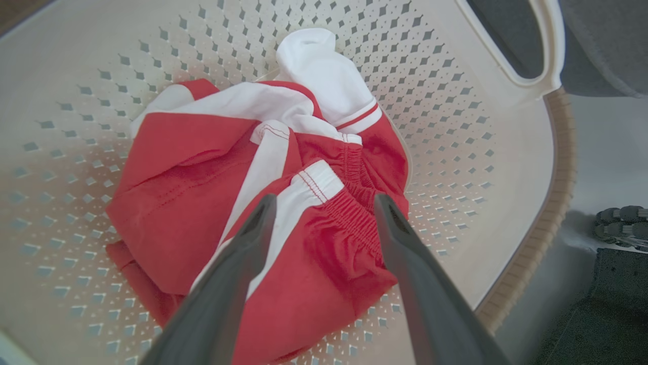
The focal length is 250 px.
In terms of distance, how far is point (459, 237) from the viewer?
150mm

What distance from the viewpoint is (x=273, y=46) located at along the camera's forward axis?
0.672ft

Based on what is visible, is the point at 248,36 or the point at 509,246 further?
the point at 248,36

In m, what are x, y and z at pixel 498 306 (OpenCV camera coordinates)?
(0.079, 0.051, 0.108)

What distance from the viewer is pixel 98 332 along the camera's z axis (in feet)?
0.432

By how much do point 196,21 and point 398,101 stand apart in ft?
0.525

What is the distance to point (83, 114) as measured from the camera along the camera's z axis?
0.458 feet

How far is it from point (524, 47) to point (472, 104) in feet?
0.554

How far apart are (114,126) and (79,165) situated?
0.034m

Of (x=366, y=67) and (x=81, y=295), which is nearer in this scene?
(x=81, y=295)

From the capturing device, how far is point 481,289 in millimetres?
120

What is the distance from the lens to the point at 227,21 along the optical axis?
6.61 inches

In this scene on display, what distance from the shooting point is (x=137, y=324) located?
157 millimetres

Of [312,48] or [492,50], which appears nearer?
[492,50]

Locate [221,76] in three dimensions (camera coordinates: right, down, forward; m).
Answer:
(-0.087, -0.099, 0.204)

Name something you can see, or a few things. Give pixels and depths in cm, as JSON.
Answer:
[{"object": "cream-white perforated plastic basket", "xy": [455, 101], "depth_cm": 17.4}]

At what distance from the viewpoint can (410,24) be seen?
16.4cm

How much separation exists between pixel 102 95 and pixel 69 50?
1.41 inches
